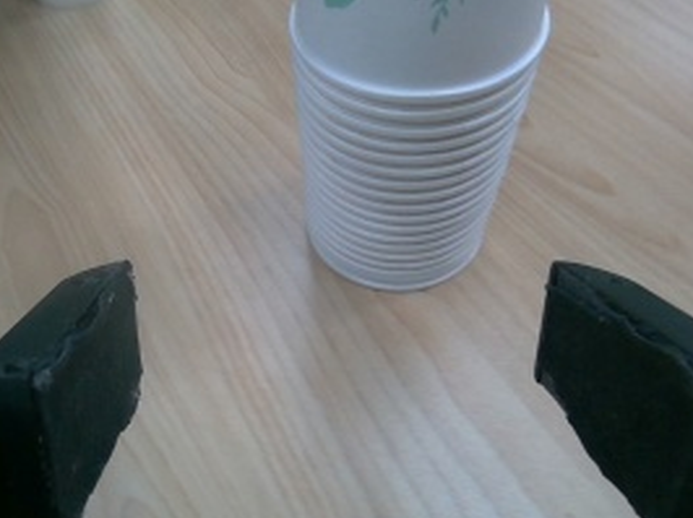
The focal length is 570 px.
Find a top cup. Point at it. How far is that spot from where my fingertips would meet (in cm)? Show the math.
Where the fingertips would meet: pixel (338, 298), depth ~ 11.2 cm
Top cup: pixel (418, 22), depth ~ 12.9 cm
Ahead = object depth - fingertip depth = 12.9 - 11.2 = 1.7 cm
Right of the fingertips ~ 2.0 cm
Down from the fingertips ~ -6.2 cm
Distance = sqrt(ahead**2 + right**2 + down**2) = sqrt(1.7**2 + 2.0**2 + (-6.2)**2) = 6.7 cm
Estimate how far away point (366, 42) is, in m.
0.14
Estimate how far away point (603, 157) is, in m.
0.25
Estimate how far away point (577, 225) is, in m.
0.23
